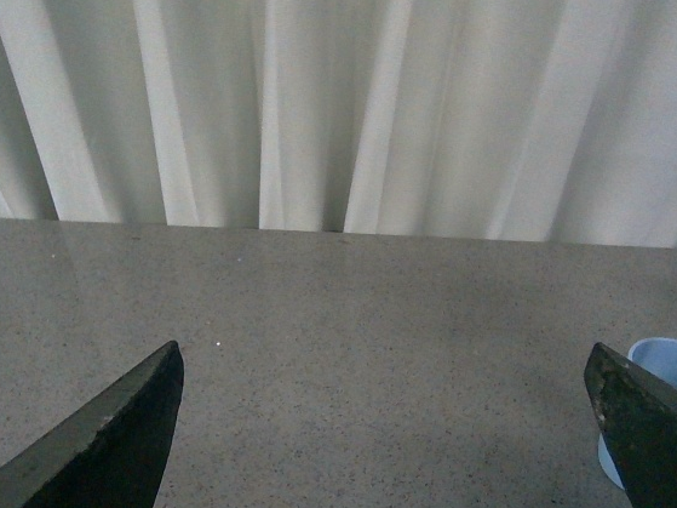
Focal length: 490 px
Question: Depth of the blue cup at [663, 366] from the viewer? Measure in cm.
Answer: roughly 35.8 centimeters

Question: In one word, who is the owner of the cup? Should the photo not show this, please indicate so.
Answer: Unknown

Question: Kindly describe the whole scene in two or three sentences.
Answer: A grey, speckled surface fills the lower part of the view, and a pale, pleated curtain hangs behind it. Two dark gripper fingers reach in from the lower left and lower right. A light blue, cup-like object is partly visible at the right edge, behind the right finger.

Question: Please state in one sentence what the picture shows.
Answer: The picture shows a mostly bare, speckled grey surface in front of a pale curtain, with a light blue cup partly hidden behind the dark gripper finger on the right.

